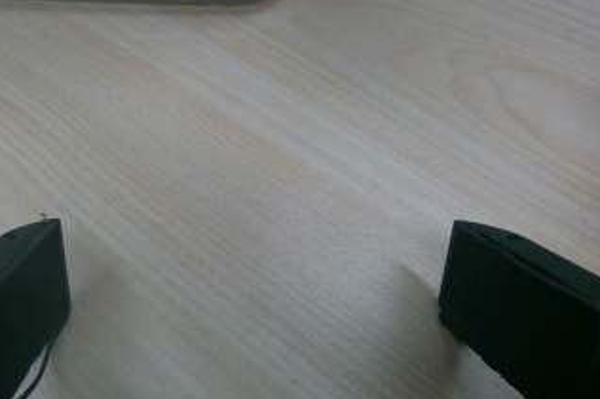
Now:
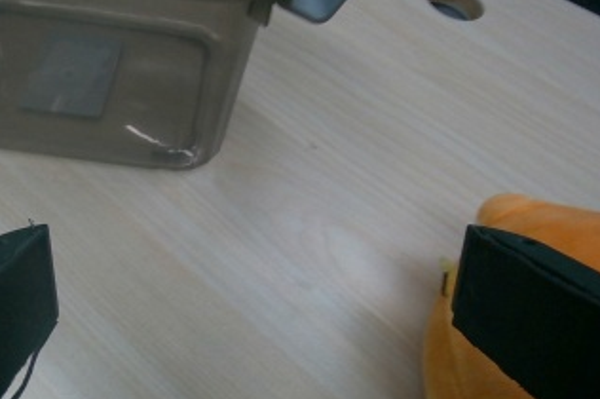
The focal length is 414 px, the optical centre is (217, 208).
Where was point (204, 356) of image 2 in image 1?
[322, 280]
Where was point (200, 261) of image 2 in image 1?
[290, 130]
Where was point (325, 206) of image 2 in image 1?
[482, 42]
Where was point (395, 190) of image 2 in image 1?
[595, 14]
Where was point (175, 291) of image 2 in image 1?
[255, 177]
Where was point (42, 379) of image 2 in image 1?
hidden
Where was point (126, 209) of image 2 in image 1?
[159, 66]
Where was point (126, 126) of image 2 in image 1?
out of view
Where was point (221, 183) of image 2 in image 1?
[306, 22]
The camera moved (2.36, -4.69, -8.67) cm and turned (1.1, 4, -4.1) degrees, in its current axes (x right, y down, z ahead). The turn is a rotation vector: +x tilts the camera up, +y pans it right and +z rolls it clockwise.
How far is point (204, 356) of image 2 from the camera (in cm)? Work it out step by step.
Same point in image 1: (322, 280)
Lens distortion: small
Without the rotation = (322, 280) rotated by (-1.1, -4, 4.1) degrees = (286, 293)
Parallax in x = 286 − 204 = 82 px
Pixels from centre = 286 − 217 = 69 px
Depth = (focal length × move right − pixels from centre × move ahead) / parallax = (414 × 2.36 − 69 × (-8.67)) / 82 = (977.04 − (-598.23)) / 82 = 1575.27 / 82 = 19.2 cm
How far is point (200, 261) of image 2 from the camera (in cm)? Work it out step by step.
Same point in image 1: (290, 130)
Lens distortion: small
Without the rotation = (290, 130) rotated by (-1.1, -4, 4.1) degrees = (265, 143)
Parallax in y = 143 − 261 = -118 px
Pixels from centre = 143 − 208 = -65 px
Depth = (focal length × move down − pixels from centre × move ahead) / parallax = (414 × (-4.69) − (-65) × (-8.67)) / (-118) = (-1941.66 − 563.55) / (-118) = -2505.21 / (-118) = 21.2 cm
